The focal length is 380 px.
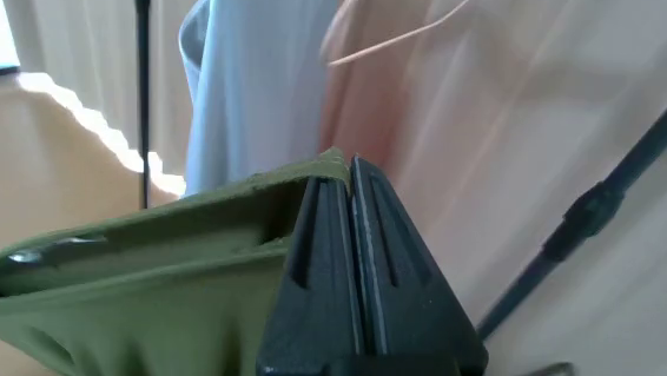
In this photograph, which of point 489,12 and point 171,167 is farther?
point 171,167

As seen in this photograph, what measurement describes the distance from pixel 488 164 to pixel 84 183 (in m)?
1.195

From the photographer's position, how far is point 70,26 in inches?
41.26

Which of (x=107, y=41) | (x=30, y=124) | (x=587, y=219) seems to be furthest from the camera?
(x=30, y=124)

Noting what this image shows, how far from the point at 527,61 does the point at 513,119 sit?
0.096 metres

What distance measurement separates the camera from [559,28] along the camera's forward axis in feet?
1.877

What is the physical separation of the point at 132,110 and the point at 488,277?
107.5cm

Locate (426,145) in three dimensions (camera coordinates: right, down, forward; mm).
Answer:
(180, -83, 759)

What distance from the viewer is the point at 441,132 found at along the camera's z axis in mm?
733

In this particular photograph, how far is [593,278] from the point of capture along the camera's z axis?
2.451 ft

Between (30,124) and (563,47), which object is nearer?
(563,47)

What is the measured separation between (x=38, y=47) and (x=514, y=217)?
141.3cm

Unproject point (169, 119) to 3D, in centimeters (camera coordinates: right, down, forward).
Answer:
(-46.5, -19.3, 106.6)

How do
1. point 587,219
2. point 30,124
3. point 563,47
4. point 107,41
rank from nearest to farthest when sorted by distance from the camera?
point 587,219 < point 563,47 < point 107,41 < point 30,124

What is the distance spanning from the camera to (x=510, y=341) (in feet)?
2.976

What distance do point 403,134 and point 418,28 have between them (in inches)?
7.87

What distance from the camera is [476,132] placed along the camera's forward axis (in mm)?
701

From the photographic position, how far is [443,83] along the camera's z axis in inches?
27.00

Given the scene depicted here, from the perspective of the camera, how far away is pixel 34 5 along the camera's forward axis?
1.045 meters

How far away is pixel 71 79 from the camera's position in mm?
1172

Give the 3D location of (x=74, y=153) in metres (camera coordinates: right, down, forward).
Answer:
(-0.897, -0.118, 1.288)

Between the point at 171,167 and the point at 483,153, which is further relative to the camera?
the point at 171,167

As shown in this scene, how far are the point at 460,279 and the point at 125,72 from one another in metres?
1.032
